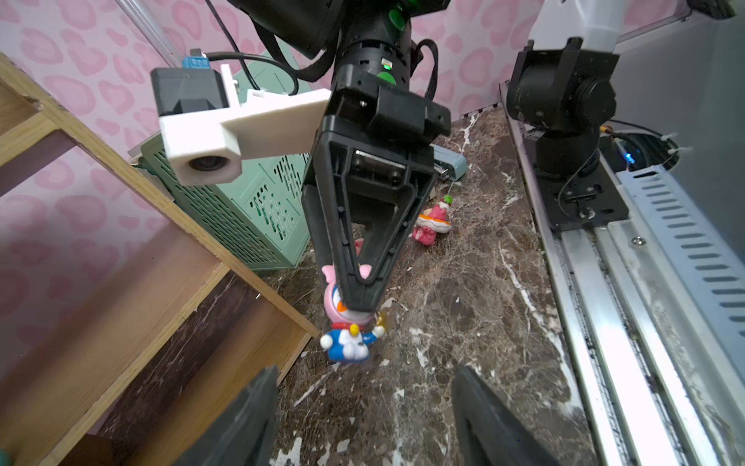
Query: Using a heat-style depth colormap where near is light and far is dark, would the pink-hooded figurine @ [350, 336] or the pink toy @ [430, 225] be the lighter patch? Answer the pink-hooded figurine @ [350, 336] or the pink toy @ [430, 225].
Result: The pink-hooded figurine.
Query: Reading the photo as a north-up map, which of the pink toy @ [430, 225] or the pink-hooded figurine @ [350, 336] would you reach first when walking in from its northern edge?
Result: The pink toy.
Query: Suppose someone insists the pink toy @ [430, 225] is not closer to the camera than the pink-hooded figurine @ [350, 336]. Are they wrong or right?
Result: Right.
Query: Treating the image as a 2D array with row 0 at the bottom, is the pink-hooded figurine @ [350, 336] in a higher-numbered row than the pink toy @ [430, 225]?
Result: No.
